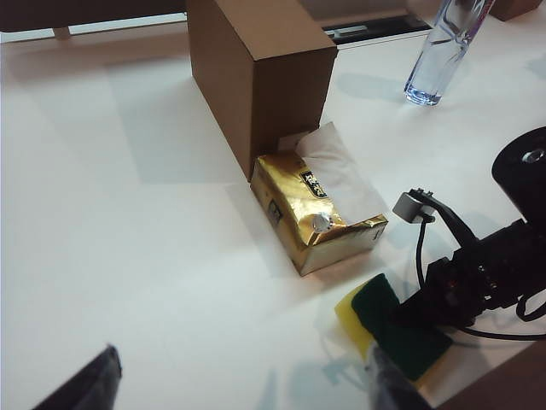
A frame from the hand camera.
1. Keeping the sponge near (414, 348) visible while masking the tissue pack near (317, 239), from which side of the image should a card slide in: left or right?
Left.
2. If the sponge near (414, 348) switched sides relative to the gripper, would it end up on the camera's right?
No.
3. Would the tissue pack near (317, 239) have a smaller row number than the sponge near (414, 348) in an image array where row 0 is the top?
Yes.
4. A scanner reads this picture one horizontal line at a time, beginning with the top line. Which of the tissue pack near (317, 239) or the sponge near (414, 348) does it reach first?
The tissue pack.
